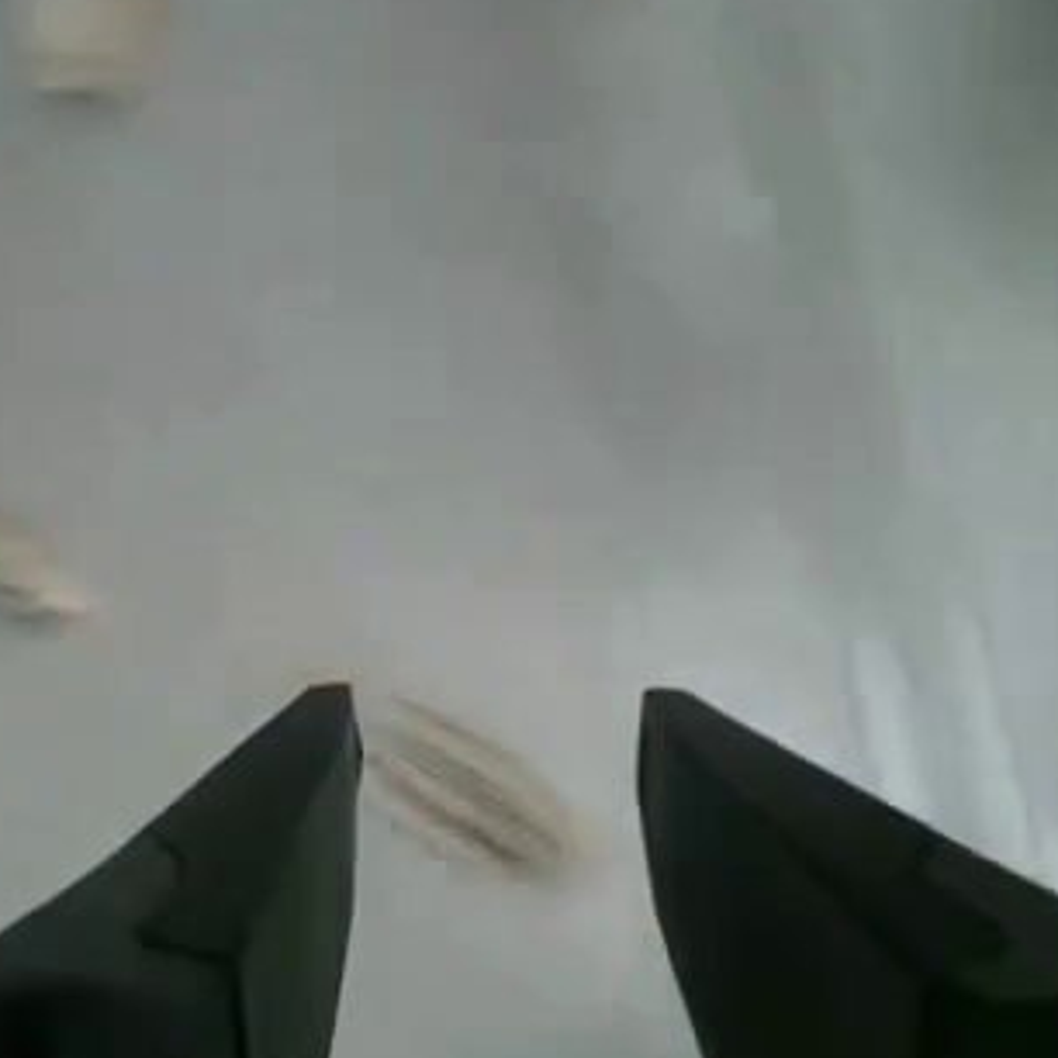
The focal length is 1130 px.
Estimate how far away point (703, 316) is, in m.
0.34
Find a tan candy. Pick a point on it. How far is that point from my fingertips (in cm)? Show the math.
Where the fingertips would meet: pixel (501, 736), depth ~ 10.9 cm
Tan candy: pixel (471, 783), depth ~ 30.1 cm
Forward = object depth - fingertip depth = 30.1 - 10.9 = 19.2 cm
Right of the fingertips ~ 1.1 cm
Down from the fingertips ~ 4.5 cm
Straight-line distance = sqrt(forward**2 + right**2 + down**2) = sqrt(19.2**2 + 1.1**2 + 4.5**2) = 19.8 cm
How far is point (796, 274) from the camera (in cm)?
33.5
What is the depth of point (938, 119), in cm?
34.2
